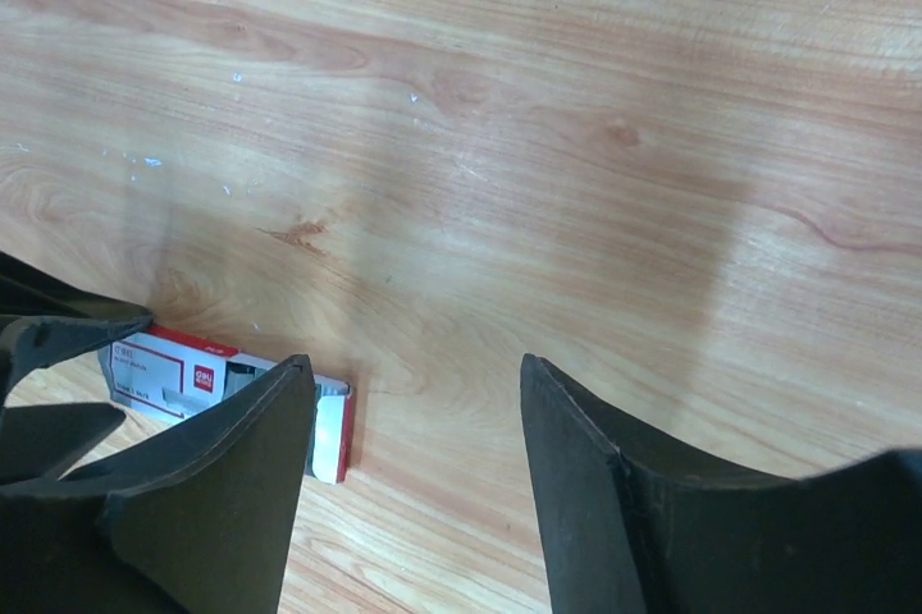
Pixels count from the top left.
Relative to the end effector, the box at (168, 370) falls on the left.
